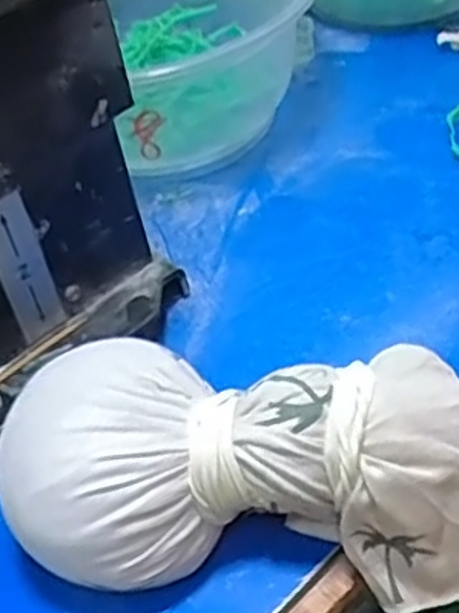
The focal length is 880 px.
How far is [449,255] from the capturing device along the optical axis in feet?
0.984

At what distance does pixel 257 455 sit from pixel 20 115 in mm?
106

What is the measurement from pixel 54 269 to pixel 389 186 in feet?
0.429

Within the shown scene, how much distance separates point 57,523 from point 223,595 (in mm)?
49

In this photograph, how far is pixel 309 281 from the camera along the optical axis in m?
0.302

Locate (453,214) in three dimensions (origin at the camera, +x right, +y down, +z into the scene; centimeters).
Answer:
(8.0, -3.3, 31.4)

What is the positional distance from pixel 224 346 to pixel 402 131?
126 millimetres

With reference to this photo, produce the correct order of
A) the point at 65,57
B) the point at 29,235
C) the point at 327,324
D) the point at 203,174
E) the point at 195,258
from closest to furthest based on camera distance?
the point at 65,57 → the point at 29,235 → the point at 327,324 → the point at 195,258 → the point at 203,174

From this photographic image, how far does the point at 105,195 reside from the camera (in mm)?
271

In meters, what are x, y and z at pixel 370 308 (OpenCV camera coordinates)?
(0.047, 0.001, 0.289)

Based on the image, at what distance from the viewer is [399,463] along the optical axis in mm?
206

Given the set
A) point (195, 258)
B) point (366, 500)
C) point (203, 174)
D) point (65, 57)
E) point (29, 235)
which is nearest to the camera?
point (366, 500)

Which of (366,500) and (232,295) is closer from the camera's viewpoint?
(366,500)

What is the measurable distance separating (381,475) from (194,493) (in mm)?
46

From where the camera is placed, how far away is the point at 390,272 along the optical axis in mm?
300

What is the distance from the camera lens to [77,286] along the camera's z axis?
0.280 meters

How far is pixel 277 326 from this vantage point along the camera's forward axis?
0.289 m

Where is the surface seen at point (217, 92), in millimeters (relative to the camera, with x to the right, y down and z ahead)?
(-4, -80, 342)

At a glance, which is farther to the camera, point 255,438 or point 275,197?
point 275,197

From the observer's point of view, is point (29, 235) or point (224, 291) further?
point (224, 291)

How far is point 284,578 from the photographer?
0.229 metres

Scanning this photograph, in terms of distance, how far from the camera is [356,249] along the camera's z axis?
310 millimetres

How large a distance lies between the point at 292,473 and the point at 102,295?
106mm
